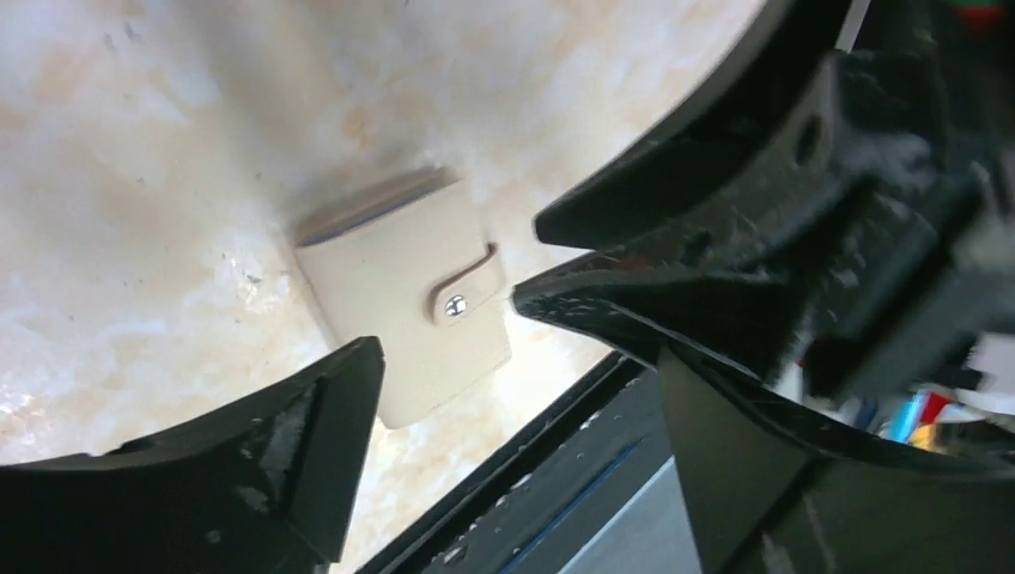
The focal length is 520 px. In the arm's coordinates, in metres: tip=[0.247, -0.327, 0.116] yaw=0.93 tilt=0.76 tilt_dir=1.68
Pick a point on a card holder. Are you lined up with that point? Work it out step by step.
Card holder: at (400, 263)
Where the gripper would land if it went straight down: (393, 265)
Gap right in the picture ≈ 0.004 m
Gap up in the picture ≈ 0.000 m
Picture right, in the arm's axes = (cos(yaw), sin(yaw)) = (cos(0.93), sin(0.93)) = (0.598, 0.802)
Picture up, in the arm's axes = (-sin(yaw), cos(yaw)) = (-0.802, 0.598)
Move = gap right × picture right + gap up × picture up = 0.004 × (0.598, 0.802) + 0.000 × (-0.802, 0.598) = (0.002, 0.003) m
New position = tip + move = (0.247, -0.327) + (0.002, 0.003) = (0.249, -0.324) m
Distance to move = √(0.002² + 0.003²) = 0.004 m
Lined up (within 0.02 m)? 0.004 < 0.02, so yes
